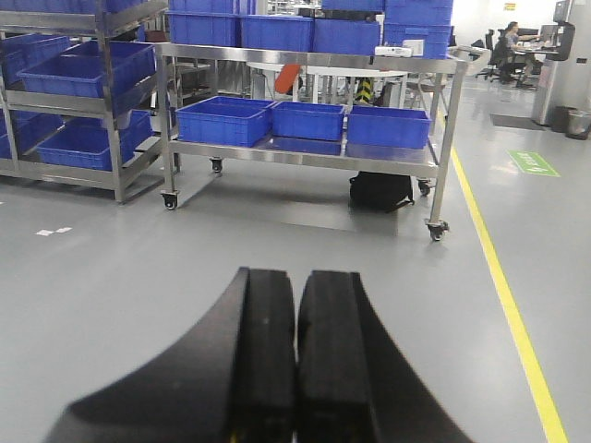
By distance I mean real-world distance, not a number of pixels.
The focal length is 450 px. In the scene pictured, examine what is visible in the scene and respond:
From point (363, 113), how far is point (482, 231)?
0.917 metres

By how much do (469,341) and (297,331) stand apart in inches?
64.62

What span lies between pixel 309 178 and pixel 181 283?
1.459 metres

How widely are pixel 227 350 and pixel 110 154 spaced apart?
260.3cm

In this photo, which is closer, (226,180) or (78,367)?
(78,367)

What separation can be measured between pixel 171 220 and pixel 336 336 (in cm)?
235.1

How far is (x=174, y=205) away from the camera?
2.485 metres

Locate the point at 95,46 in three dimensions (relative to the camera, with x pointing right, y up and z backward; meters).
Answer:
(-1.157, 0.947, -2.801)

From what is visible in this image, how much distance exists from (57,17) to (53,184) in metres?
1.009

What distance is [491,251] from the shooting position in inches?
85.60

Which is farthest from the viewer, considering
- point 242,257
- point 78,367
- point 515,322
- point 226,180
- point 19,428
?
point 226,180

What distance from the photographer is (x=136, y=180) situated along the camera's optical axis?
2.883 meters

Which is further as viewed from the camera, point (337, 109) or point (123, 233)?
point (337, 109)

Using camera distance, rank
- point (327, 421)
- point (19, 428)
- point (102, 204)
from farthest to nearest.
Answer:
1. point (102, 204)
2. point (19, 428)
3. point (327, 421)

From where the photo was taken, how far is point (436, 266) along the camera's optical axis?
6.619 feet

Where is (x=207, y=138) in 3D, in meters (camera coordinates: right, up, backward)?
(-0.406, 0.327, -2.369)

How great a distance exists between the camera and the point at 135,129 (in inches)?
108.46

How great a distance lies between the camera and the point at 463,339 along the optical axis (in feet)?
5.114

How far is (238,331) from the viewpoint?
0.086m

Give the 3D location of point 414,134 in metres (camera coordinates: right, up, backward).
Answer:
(0.690, 0.363, -2.458)

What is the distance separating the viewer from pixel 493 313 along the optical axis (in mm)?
1703

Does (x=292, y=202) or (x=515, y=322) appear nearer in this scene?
(x=515, y=322)

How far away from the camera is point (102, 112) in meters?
2.337
